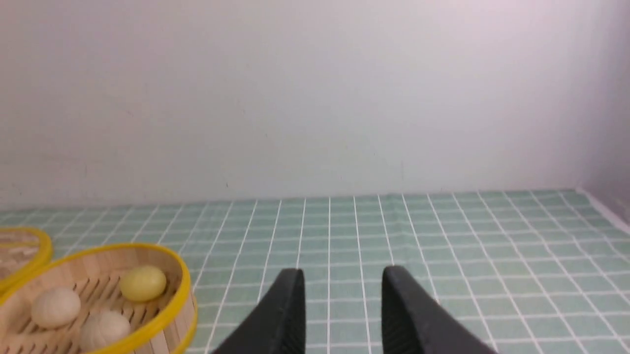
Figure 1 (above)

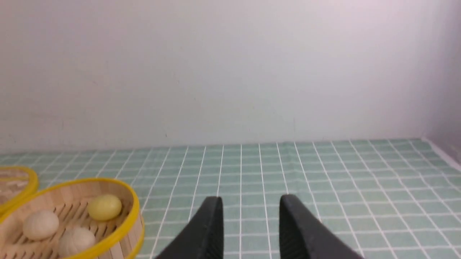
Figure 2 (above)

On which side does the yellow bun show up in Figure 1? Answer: left
